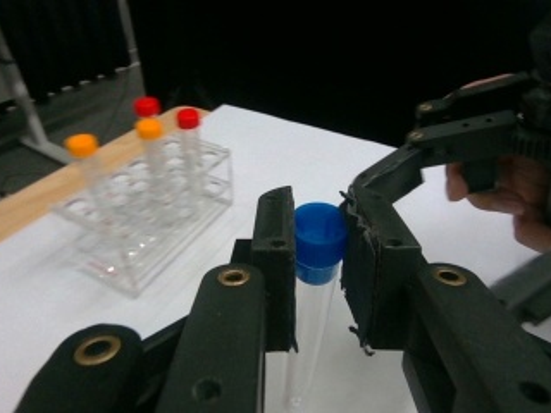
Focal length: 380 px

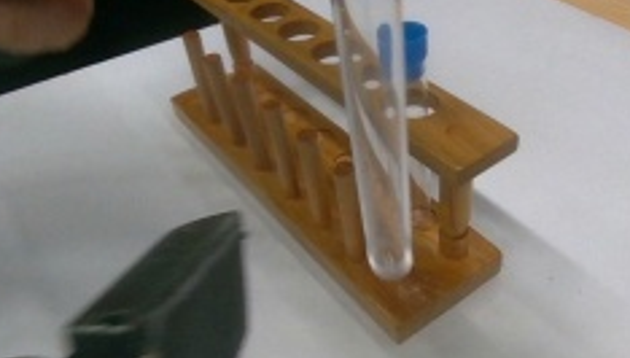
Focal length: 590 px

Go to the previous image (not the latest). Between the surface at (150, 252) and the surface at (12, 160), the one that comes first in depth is the surface at (150, 252).
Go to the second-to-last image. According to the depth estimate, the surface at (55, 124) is 1.944 meters from the camera.
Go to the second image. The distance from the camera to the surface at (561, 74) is 0.411 meters.
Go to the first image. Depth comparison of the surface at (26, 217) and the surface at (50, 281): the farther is the surface at (26, 217).
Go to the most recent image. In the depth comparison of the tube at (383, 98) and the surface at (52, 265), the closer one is the tube at (383, 98).
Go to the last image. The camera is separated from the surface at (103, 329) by 0.068 meters.
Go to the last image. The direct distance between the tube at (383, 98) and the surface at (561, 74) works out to 0.332 meters.
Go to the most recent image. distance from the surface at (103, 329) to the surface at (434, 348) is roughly 0.212 meters
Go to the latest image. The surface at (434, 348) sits 0.256 meters from the camera.
